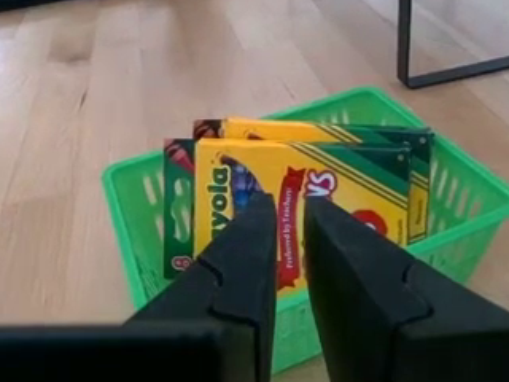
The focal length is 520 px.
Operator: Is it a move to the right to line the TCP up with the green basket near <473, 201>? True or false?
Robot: True
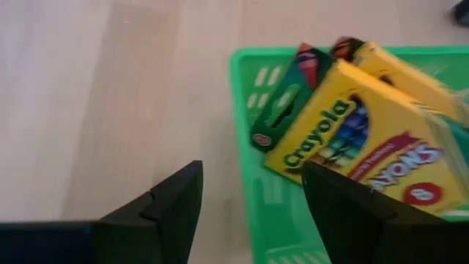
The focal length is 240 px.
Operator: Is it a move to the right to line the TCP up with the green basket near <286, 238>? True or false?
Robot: True
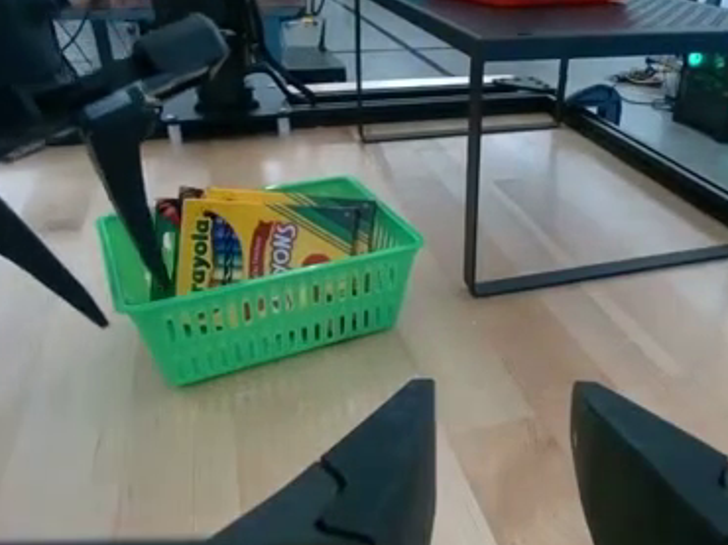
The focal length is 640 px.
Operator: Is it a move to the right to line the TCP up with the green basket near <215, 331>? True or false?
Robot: False
